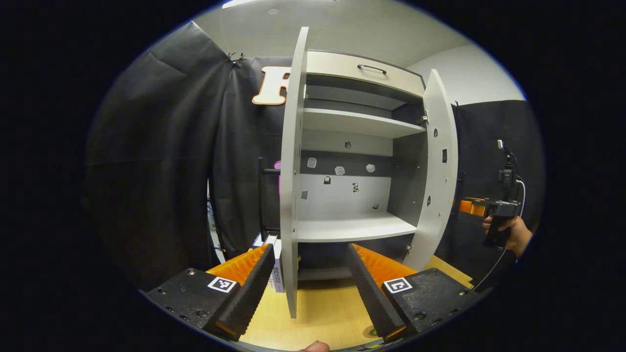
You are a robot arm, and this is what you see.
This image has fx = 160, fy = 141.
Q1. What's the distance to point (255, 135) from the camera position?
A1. Approximately 71.3 cm

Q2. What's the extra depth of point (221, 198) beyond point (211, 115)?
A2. Approximately 13.0 cm

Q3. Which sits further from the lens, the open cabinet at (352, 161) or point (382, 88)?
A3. The open cabinet at (352, 161)

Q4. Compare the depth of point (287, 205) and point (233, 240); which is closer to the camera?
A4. Point (287, 205)

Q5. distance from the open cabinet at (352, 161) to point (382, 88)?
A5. Approximately 39.8 cm

